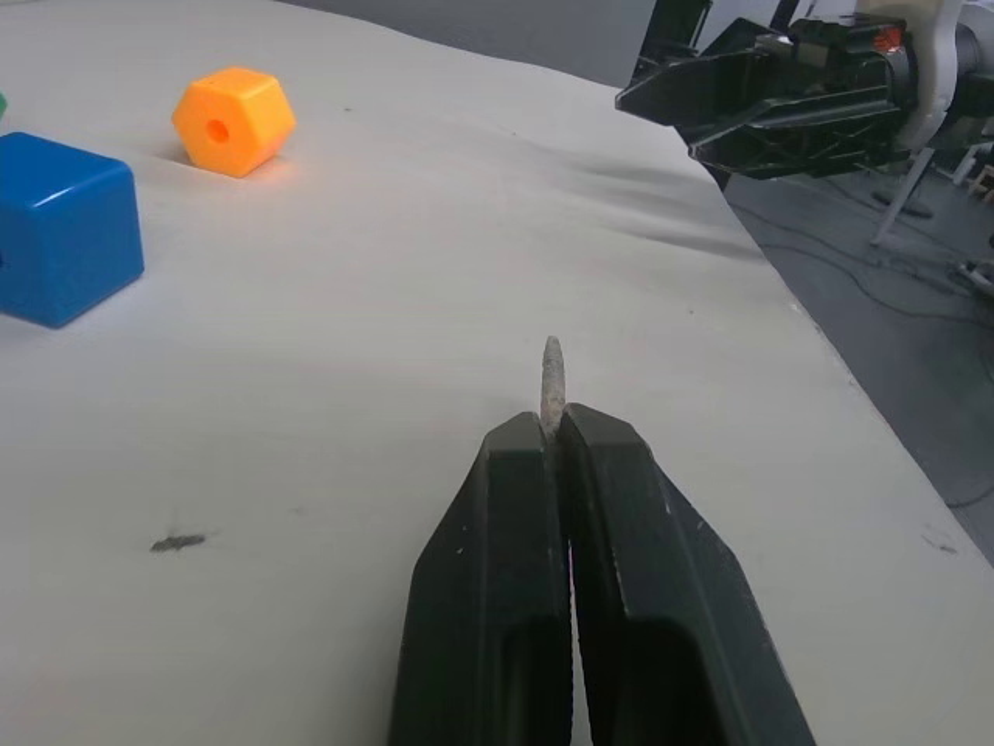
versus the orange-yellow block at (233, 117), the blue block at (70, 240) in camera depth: closer
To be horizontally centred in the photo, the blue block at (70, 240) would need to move right.
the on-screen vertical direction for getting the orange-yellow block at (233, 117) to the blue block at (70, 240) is down
